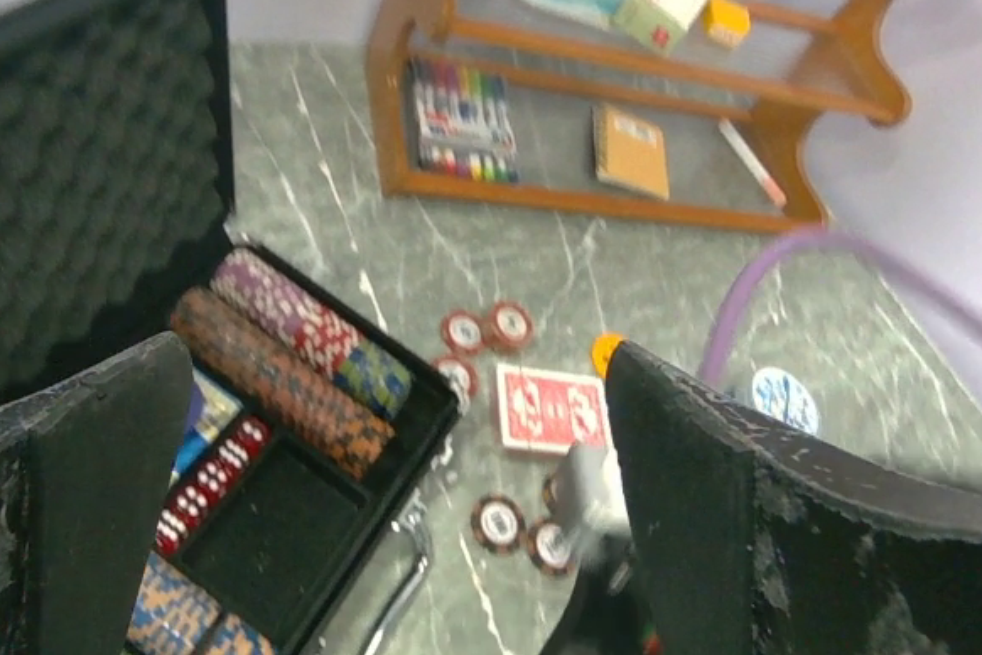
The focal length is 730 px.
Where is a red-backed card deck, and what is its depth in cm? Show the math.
Position in the image: (549, 400)
Edges: (554, 372), (554, 454)
Size in the image = 454 - 372 = 82 px
Physical size: about 6.4 cm
Depth = focal length * physical size / size in the image = 730 * 6.4 / 82 = 57.0 cm
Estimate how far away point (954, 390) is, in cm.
74.4
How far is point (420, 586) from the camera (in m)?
0.46
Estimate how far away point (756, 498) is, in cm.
8.1
